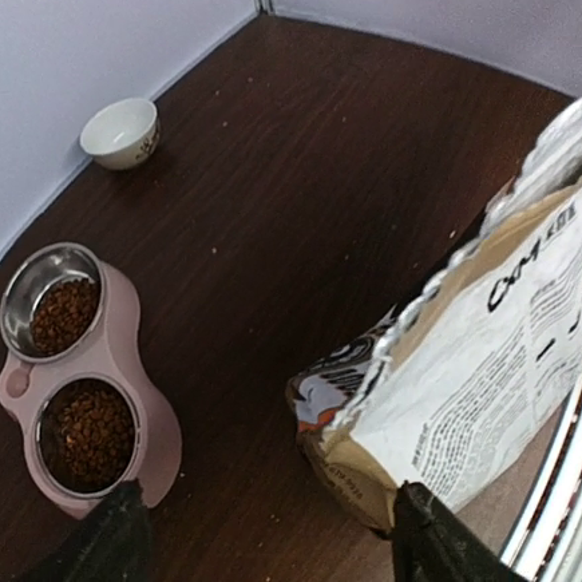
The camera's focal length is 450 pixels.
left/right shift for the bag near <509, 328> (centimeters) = right: 10.9
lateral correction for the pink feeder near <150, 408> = left
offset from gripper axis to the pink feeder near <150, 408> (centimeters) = left: 10.9 / down: 18.5
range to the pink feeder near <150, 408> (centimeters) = 38.9
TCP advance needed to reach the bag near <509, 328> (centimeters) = 9.6
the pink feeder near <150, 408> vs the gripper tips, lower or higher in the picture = higher
